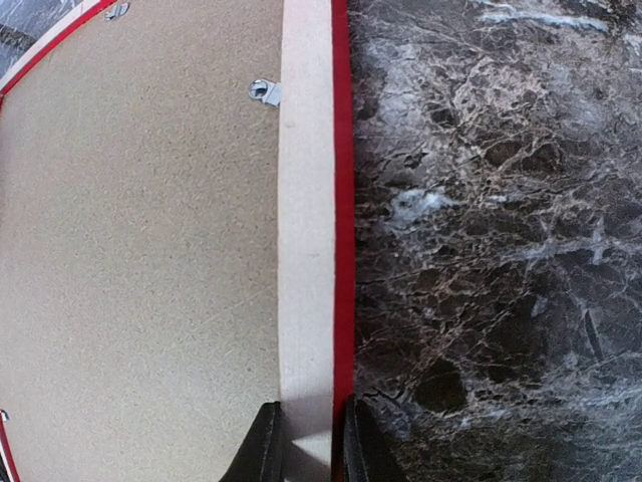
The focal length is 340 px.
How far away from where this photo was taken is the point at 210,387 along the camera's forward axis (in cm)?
10.5

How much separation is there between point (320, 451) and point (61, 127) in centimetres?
18.4

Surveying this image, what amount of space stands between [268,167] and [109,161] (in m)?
0.074

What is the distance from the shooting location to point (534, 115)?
0.271 ft

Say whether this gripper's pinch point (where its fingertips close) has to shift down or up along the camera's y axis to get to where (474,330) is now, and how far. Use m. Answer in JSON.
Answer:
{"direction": "up", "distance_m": 0.027}

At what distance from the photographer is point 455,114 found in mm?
92

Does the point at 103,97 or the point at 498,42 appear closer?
the point at 498,42

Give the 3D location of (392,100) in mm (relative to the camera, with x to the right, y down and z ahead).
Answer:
(25, -44, 99)

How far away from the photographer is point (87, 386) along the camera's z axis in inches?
5.01

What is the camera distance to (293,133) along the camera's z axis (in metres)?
0.083

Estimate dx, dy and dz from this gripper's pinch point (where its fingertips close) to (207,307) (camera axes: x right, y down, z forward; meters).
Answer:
(-0.034, -0.031, 0.011)

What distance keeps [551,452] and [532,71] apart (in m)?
0.119

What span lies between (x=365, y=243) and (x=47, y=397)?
0.631ft

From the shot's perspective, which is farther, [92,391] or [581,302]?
[92,391]

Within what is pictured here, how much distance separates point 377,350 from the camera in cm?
9.8

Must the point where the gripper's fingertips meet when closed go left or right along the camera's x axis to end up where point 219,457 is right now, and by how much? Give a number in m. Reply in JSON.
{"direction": "left", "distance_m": 0.034}

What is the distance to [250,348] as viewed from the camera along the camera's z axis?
101mm

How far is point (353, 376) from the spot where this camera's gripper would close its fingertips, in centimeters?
1.8

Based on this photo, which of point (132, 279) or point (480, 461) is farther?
point (132, 279)

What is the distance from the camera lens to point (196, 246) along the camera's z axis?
0.106 metres

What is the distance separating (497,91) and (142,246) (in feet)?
0.423

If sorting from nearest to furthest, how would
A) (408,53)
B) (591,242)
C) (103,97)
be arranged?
(591,242), (408,53), (103,97)

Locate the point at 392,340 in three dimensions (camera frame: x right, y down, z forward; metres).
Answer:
(0.024, 0.029, 0.097)

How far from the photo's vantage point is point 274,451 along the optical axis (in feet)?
0.223

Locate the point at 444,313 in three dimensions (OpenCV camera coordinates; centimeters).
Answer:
(3.8, 2.0, 9.2)

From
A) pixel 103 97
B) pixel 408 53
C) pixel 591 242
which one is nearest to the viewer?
pixel 591 242

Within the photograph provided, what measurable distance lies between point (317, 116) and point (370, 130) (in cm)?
2.6
